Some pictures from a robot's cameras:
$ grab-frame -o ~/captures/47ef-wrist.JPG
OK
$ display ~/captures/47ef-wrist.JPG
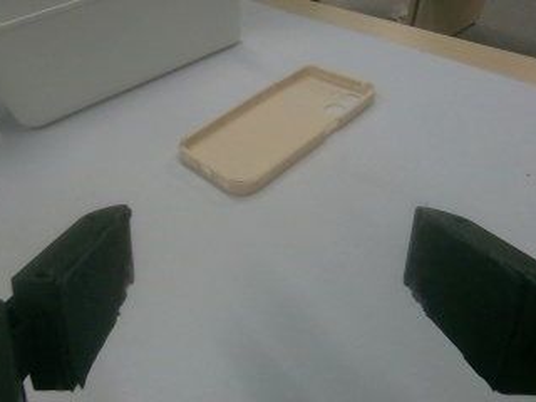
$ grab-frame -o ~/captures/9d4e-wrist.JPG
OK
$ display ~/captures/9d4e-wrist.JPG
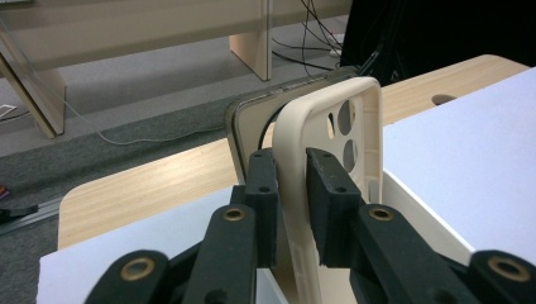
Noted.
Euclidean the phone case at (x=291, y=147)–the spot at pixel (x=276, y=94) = 23 mm
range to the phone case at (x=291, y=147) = 95 mm
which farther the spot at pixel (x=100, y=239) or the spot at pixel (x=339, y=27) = the spot at pixel (x=339, y=27)
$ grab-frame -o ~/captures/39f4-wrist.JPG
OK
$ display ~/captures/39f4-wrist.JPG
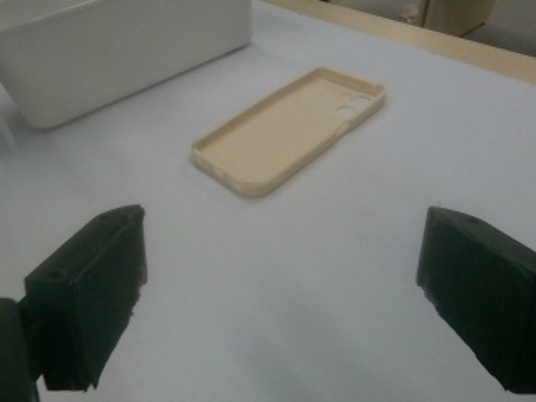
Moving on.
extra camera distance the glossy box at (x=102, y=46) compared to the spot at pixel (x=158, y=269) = 100 mm
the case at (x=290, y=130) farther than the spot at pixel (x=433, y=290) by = 213 mm
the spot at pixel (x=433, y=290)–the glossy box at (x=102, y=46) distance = 337 mm
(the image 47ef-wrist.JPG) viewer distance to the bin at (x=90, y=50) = 316 mm
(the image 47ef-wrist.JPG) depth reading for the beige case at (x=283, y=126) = 308 mm
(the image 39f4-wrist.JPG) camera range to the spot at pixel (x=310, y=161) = 278 mm
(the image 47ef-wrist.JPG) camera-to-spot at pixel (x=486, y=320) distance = 75 mm
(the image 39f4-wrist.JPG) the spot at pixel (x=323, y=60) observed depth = 388 mm
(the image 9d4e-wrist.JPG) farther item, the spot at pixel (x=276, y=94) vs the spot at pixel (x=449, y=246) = the spot at pixel (x=449, y=246)
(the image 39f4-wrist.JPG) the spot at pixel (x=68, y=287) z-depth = 61 mm
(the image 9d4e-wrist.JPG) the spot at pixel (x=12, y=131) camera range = 1430 mm
